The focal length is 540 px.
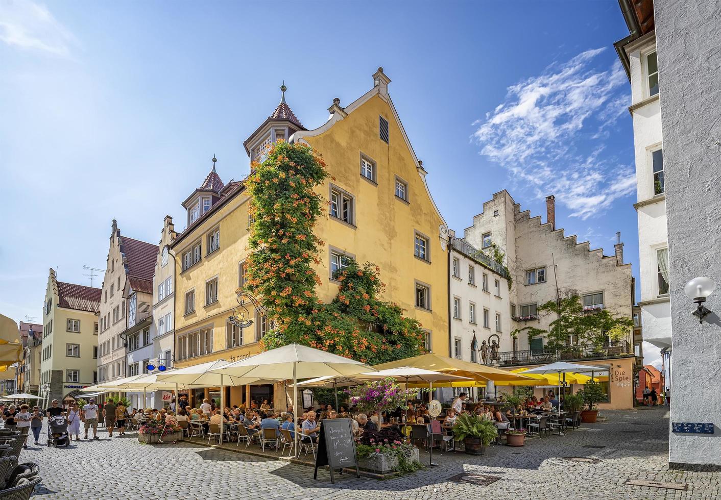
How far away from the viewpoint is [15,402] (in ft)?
220

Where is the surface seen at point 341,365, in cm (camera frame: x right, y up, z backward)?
(-48, -295, -1368)

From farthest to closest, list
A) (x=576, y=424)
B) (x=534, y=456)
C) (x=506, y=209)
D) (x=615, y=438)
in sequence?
(x=506, y=209)
(x=576, y=424)
(x=615, y=438)
(x=534, y=456)

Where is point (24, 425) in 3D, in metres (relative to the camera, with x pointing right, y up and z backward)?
(-11.76, -6.16, -18.77)

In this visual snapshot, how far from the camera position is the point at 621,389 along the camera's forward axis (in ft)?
112

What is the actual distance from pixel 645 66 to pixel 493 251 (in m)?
27.5

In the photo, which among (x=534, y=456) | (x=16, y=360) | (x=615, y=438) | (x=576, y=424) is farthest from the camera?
(x=576, y=424)

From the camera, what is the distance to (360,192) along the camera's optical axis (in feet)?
82.7

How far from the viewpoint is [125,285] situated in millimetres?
43438

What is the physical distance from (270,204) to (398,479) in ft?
40.9

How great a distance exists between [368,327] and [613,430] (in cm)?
1022

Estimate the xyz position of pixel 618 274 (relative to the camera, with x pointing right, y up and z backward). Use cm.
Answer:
(1814, -171, -3772)

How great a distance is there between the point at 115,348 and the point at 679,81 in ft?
148

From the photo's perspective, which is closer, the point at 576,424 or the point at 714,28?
the point at 714,28

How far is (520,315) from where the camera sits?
4147 centimetres

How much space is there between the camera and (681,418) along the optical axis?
1116 centimetres

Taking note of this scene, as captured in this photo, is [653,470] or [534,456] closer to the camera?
[653,470]

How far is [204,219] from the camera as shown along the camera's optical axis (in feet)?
93.7

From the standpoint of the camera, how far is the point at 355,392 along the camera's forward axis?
1620 centimetres

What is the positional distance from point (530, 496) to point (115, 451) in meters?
13.0

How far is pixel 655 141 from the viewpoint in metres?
14.3

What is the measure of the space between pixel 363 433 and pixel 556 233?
3336 cm

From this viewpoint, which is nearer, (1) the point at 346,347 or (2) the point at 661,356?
(1) the point at 346,347
